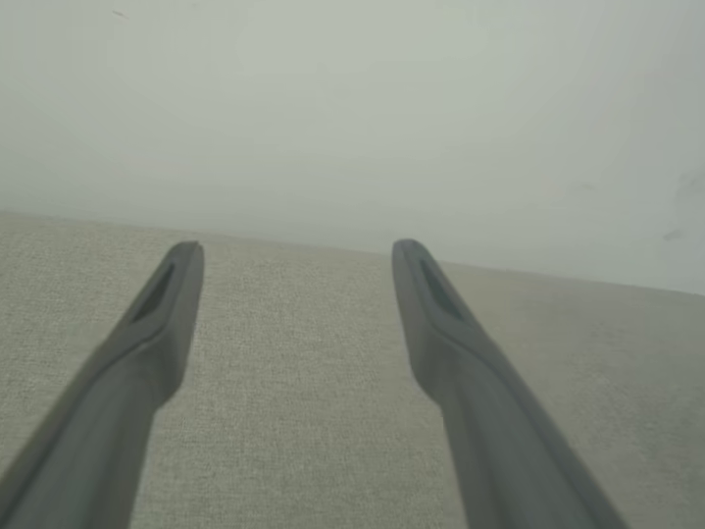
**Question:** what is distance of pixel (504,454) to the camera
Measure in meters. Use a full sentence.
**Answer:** Pixel (504,454) sits 0.064 meters from the camera.

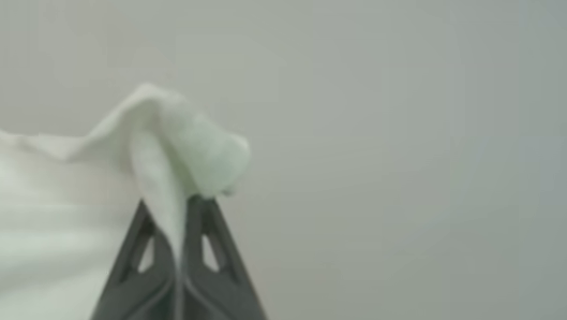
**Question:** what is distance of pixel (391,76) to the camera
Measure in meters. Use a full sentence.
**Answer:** Pixel (391,76) sits 0.397 meters from the camera.

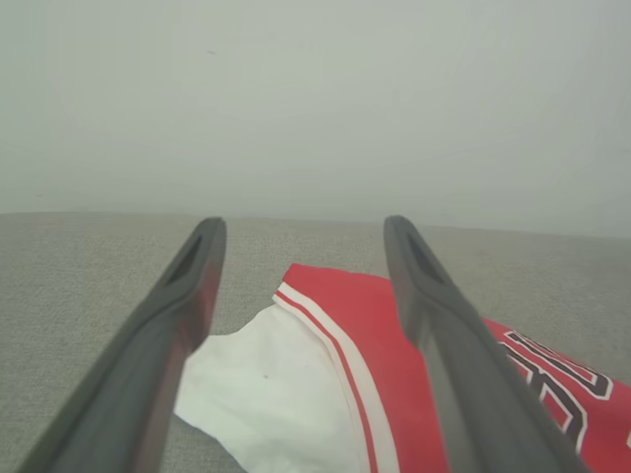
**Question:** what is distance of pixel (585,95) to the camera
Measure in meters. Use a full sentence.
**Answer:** Pixel (585,95) sits 0.564 meters from the camera.

